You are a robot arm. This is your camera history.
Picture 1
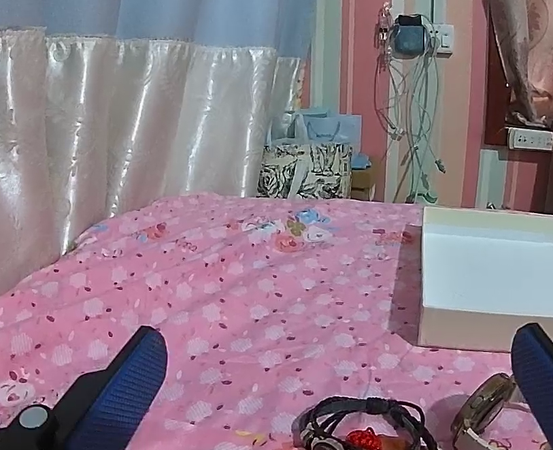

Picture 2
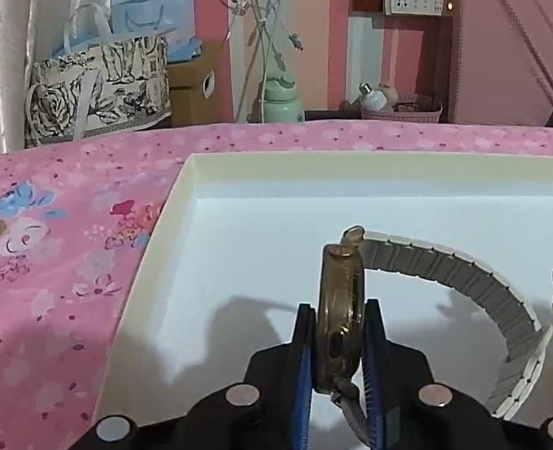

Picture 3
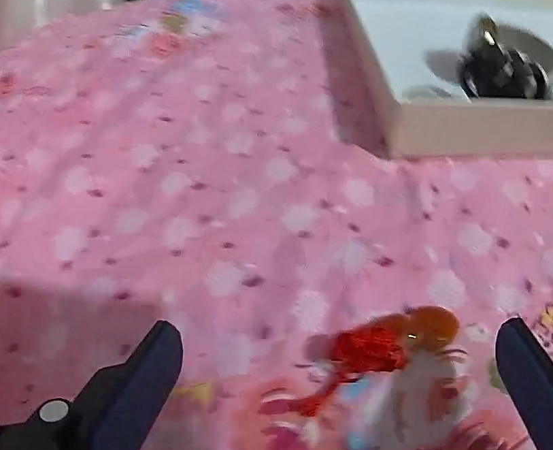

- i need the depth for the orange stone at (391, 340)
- It's roughly 13.3 centimetres from the lens.
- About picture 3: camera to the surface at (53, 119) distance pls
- 24.0 centimetres from the camera.
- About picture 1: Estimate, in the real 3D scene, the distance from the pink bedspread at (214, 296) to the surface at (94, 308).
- approx 10.2 centimetres
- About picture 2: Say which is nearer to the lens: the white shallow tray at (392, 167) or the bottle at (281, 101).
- The white shallow tray is the nearer one.
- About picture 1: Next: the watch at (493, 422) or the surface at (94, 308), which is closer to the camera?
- That's the watch at (493, 422).
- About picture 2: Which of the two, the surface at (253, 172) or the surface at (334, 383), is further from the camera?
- the surface at (253, 172)
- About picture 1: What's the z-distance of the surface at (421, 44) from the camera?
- Looks like 108.3 centimetres.
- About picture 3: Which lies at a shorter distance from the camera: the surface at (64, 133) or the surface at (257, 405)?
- Pretty sure it's the surface at (257, 405).
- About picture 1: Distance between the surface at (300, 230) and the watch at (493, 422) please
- ~31.8 centimetres
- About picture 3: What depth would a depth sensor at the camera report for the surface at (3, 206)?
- I'd say 18.3 centimetres.
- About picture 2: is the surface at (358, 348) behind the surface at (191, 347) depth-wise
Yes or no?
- No.
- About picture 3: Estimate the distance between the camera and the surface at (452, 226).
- It's 16.6 centimetres away.
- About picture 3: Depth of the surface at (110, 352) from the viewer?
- Roughly 14.2 centimetres.
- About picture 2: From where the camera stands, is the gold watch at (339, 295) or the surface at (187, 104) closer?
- The gold watch at (339, 295) is the nearer one.
